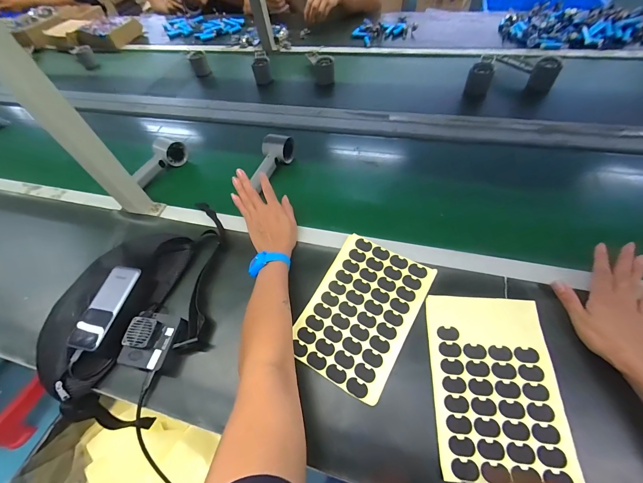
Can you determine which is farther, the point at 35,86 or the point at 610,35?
the point at 610,35

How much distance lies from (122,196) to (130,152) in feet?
1.44

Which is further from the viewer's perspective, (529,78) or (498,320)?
(529,78)

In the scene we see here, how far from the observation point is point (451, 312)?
415mm

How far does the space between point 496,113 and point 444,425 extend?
2.637ft

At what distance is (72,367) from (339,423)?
0.39 meters

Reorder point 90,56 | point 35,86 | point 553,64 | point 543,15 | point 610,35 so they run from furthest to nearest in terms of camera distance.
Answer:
point 90,56 > point 543,15 > point 610,35 > point 553,64 > point 35,86

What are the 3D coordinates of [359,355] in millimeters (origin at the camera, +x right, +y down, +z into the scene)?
(54, 162, 401)

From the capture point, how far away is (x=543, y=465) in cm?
32.0

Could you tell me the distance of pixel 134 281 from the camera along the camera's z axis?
0.45 metres

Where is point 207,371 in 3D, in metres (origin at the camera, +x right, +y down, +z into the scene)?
(-0.171, 0.196, 0.427)

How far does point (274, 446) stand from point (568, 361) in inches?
15.60

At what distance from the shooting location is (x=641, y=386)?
32.5cm

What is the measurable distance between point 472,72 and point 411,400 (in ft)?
2.44

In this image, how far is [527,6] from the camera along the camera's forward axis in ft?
3.75

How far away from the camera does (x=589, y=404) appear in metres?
0.35

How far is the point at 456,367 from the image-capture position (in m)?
0.38

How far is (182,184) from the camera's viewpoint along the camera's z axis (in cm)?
69.1

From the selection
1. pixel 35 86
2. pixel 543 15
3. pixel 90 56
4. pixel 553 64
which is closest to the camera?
pixel 35 86

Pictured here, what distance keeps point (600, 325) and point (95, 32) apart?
5.561 feet

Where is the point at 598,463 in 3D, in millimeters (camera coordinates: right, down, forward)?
(313, 251, 320)

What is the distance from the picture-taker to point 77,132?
17.38 inches
